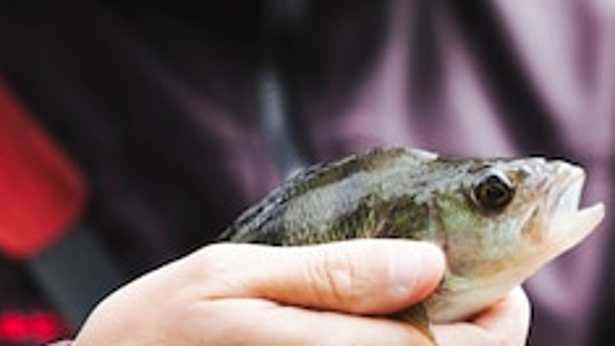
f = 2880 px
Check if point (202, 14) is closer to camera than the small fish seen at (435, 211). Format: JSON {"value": false}
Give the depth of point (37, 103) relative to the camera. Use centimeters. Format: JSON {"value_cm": 111.1}
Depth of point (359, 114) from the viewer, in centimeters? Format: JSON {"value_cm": 117.7}
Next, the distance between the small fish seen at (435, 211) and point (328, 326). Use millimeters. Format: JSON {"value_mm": 48}
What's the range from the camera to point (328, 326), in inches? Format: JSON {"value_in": 31.7}
